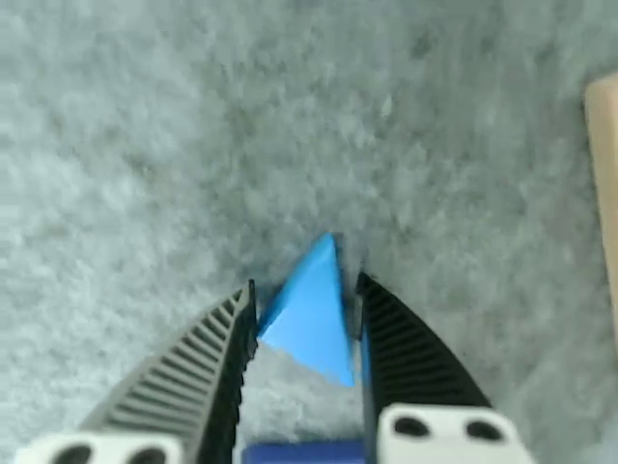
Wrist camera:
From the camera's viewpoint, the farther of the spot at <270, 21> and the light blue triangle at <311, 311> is the light blue triangle at <311, 311>.
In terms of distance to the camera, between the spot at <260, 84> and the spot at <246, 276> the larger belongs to the spot at <246, 276>.
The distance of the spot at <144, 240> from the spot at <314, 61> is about 6.2 centimeters.
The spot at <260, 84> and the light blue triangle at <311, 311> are 5.8 centimeters apart.
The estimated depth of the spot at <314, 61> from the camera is 9.8 centimeters.
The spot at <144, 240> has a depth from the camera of 11.4 centimeters.
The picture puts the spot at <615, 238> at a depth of 11.4 centimeters.
